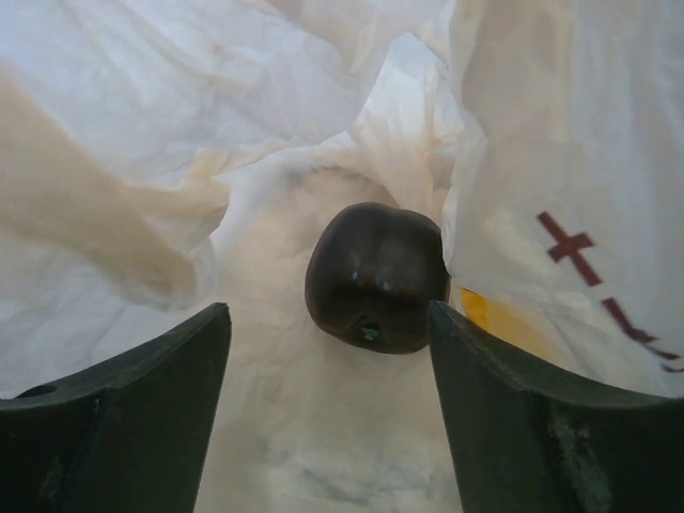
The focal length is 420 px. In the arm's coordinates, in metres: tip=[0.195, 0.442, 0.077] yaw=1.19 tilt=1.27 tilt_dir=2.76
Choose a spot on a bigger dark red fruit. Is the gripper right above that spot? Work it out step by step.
Bigger dark red fruit: pixel (376, 271)
Spot straight below the gripper: (334, 347)
Error right in the picture ≈ 0.018 m
Error up in the picture ≈ 0.019 m
Picture right, in the arm's axes = (cos(yaw), sin(yaw)) = (cos(1.19), sin(1.19)) = (0.372, 0.928)
Picture up, in the arm's axes = (-sin(yaw), cos(yaw)) = (-0.928, 0.372)
Move = error right × picture right + error up × picture up = 0.018 × (0.372, 0.928) + 0.019 × (-0.928, 0.372) = (-0.011, 0.024) m
Target = tip + move = (0.195, 0.442) + (-0.011, 0.024) = (0.184, 0.466) m
Distance to move = √((-0.011)² + 0.024²) = 0.026 m
Lined up (within 0.02 m)? 0.026 ≥ 0.02, so no
